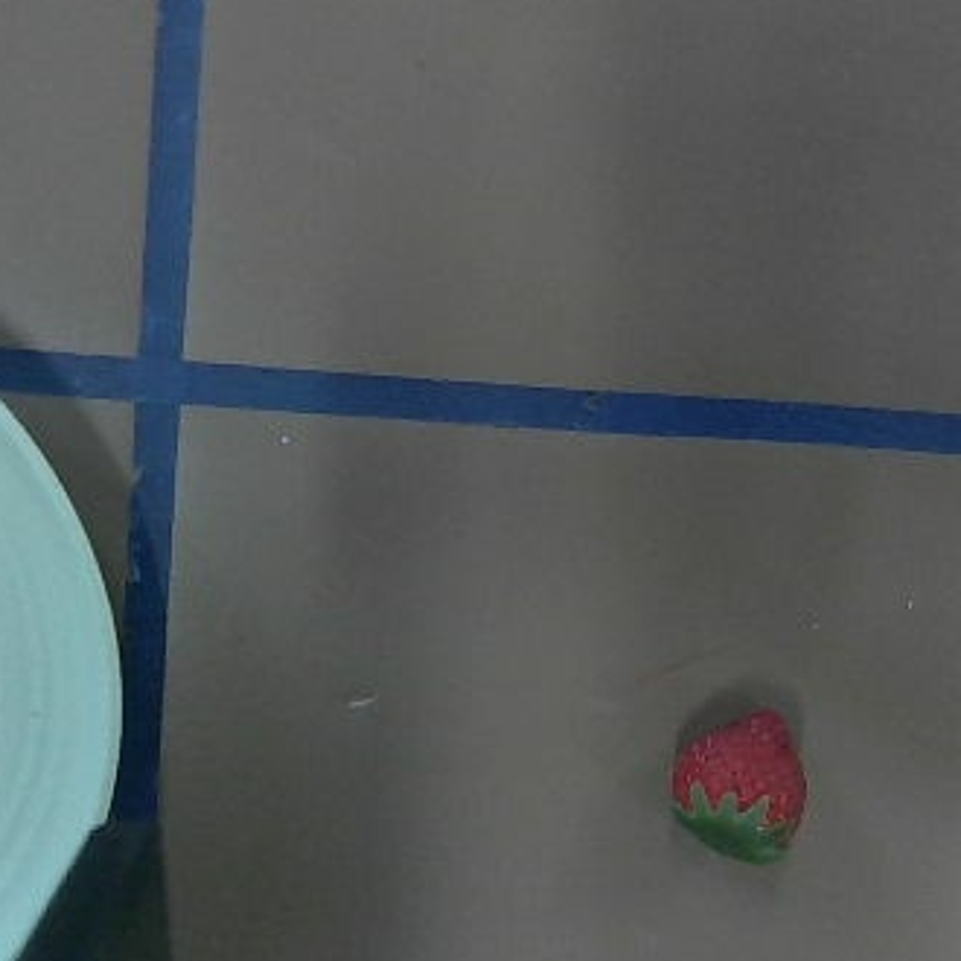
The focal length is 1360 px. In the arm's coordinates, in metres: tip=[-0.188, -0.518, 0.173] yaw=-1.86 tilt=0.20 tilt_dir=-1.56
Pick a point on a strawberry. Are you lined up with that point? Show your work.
Strawberry: pixel (735, 784)
Spot straight below the gripper: (403, 596)
Gap right in the image ≈ 0.075 m
Gap up in the image ≈ -0.045 m
Image right, in the arm's axes = (cos(yaw), sin(yaw)) = (cos(-1.86), sin(-1.86)) = (-0.285, -0.958)
Image up, in the arm's axes = (-sin(yaw), cos(yaw)) = (0.958, -0.285)
Move = gap right · image right + gap up · image up = 0.075 · (-0.285, -0.958) + (-0.045) · (0.958, -0.285) = (-0.064, -0.059) m
Target = tip + move = (-0.188, -0.518) + (-0.064, -0.059) = (-0.252, -0.577) m
Length of the move = √((-0.064)² + (-0.059)²) = 0.087 m
Lined up (within 0.02 m)? 0.087 ≥ 0.02, so no
